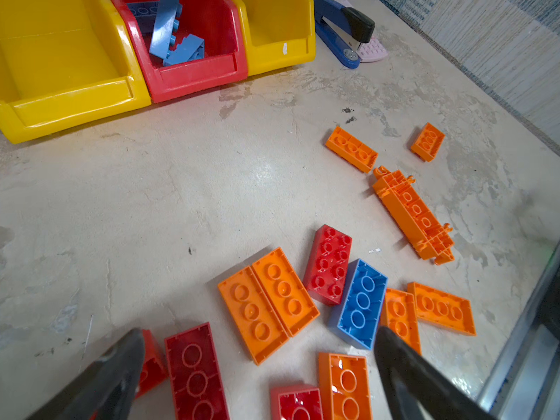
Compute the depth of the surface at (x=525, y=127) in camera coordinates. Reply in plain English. The camera sees the surface at (x=525, y=127) at a depth of 49 centimeters.
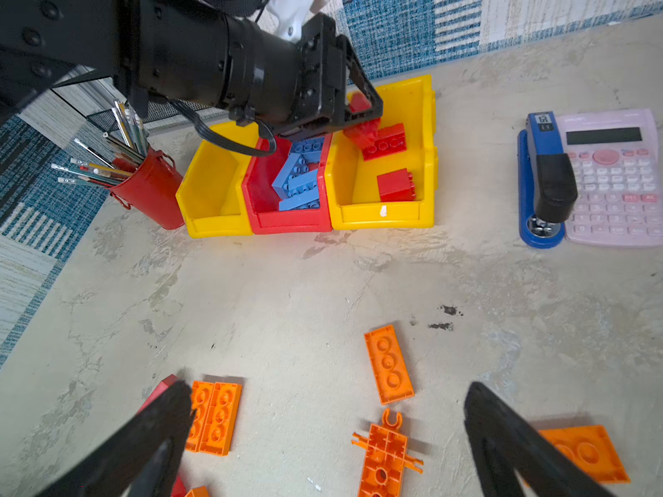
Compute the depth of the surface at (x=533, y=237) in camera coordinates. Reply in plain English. The camera sees the surface at (x=533, y=237) at a depth of 29 centimeters.
